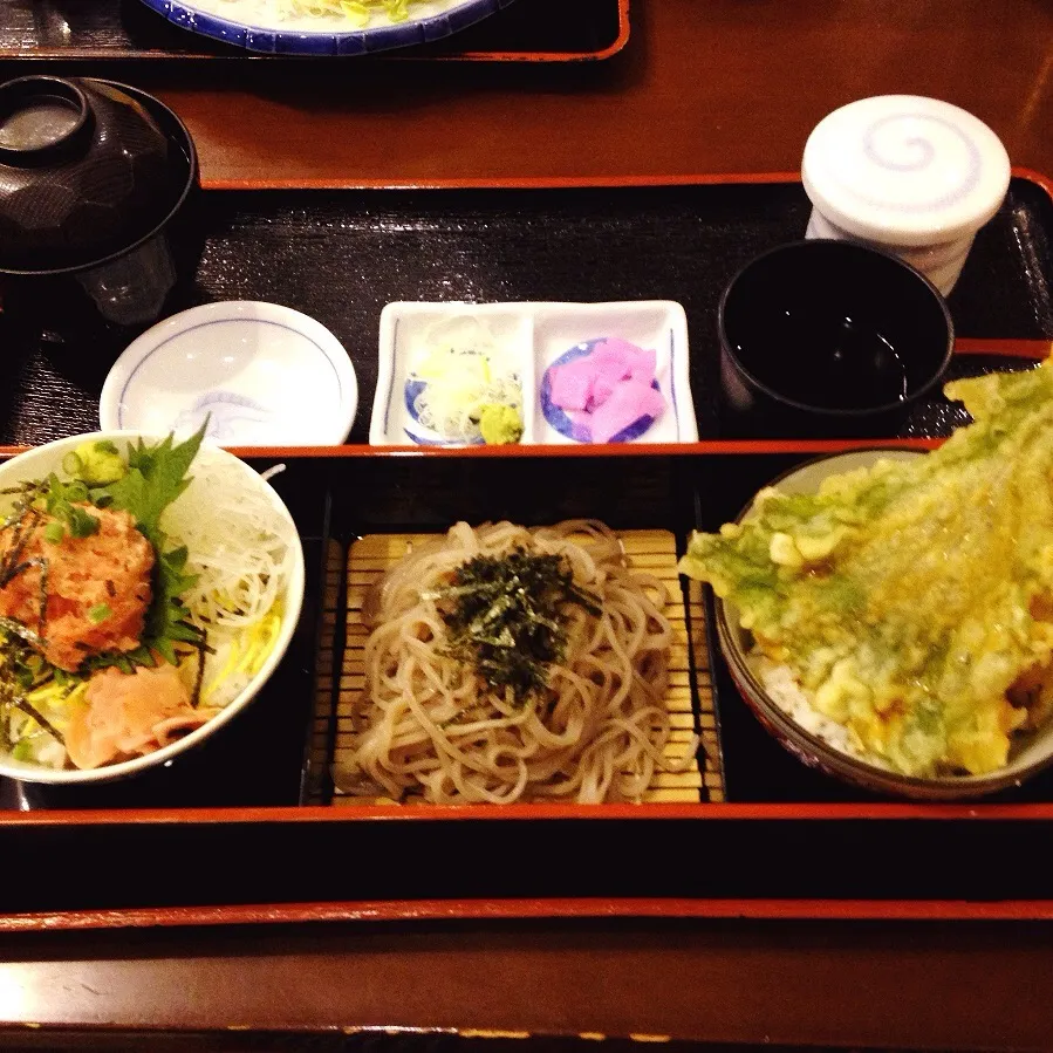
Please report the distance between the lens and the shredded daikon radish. 45.1 cm
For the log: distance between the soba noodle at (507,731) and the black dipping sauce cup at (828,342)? 18.3 cm
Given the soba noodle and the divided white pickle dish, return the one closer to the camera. the soba noodle
